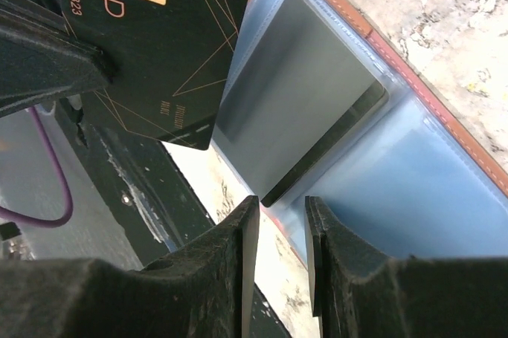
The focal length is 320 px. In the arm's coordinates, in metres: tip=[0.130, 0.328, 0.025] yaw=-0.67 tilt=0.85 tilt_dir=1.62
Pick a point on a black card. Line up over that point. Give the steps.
Black card: at (166, 56)
Going straight down, the gripper lands at: (290, 197)
Error right in the picture ≈ -0.020 m
Error up in the picture ≈ 0.063 m
Picture right, in the arm's axes = (cos(yaw), sin(yaw)) = (cos(-0.67), sin(-0.67)) = (0.784, -0.621)
Picture up, in the arm's axes = (-sin(yaw), cos(yaw)) = (0.621, 0.784)
Move = error right * picture right + error up * picture up = -0.020 * (0.784, -0.621) + 0.063 * (0.621, 0.784) = (0.023, 0.062) m
New position = tip + move = (0.130, 0.328) + (0.023, 0.062) = (0.153, 0.390) m
Distance to move = sqrt(0.023^2 + 0.062^2) = 0.066 m
Lined up already (within 0.02 m)? 0.066 >= 0.02, so no
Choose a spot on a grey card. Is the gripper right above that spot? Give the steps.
Grey card: at (300, 108)
Going straight down, the gripper lands at: (290, 197)
Error right in the picture ≈ 0.006 m
Error up in the picture ≈ 0.043 m
Picture right, in the arm's axes = (cos(yaw), sin(yaw)) = (cos(-0.67), sin(-0.67)) = (0.784, -0.621)
Picture up, in the arm's axes = (-sin(yaw), cos(yaw)) = (0.621, 0.784)
Move = error right * picture right + error up * picture up = 0.006 * (0.784, -0.621) + 0.043 * (0.621, 0.784) = (0.031, 0.030) m
New position = tip + move = (0.130, 0.328) + (0.031, 0.030) = (0.161, 0.358) m
Distance to move = sqrt(0.031^2 + 0.030^2) = 0.043 m
Lined up (within 0.02 m)? 0.043 >= 0.02, so no
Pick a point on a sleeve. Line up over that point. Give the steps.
Sleeve: at (426, 197)
Going straight down, the gripper lands at: (290, 197)
Error right in the picture ≈ 0.061 m
Error up in the picture ≈ 0.014 m
Picture right, in the arm's axes = (cos(yaw), sin(yaw)) = (cos(-0.67), sin(-0.67)) = (0.784, -0.621)
Picture up, in the arm's axes = (-sin(yaw), cos(yaw)) = (0.621, 0.784)
Move = error right * picture right + error up * picture up = 0.061 * (0.784, -0.621) + 0.014 * (0.621, 0.784) = (0.057, -0.027) m
New position = tip + move = (0.130, 0.328) + (0.057, -0.027) = (0.187, 0.301) m
Distance to move = sqrt(0.057^2 + (-0.027)^2) = 0.063 m
Lined up already (within 0.02 m)? 0.063 >= 0.02, so no
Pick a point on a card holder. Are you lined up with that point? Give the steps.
Card holder: at (471, 141)
Going straight down, the gripper lands at: (290, 197)
Error right in the picture ≈ 0.072 m
Error up in the picture ≈ 0.035 m
Picture right, in the arm's axes = (cos(yaw), sin(yaw)) = (cos(-0.67), sin(-0.67)) = (0.784, -0.621)
Picture up, in the arm's axes = (-sin(yaw), cos(yaw)) = (0.621, 0.784)
Move = error right * picture right + error up * picture up = 0.072 * (0.784, -0.621) + 0.035 * (0.621, 0.784) = (0.078, -0.017) m
New position = tip + move = (0.130, 0.328) + (0.078, -0.017) = (0.208, 0.311) m
Distance to move = sqrt(0.078^2 + (-0.017)^2) = 0.080 m
Lined up (within 0.02 m)? 0.080 >= 0.02, so no
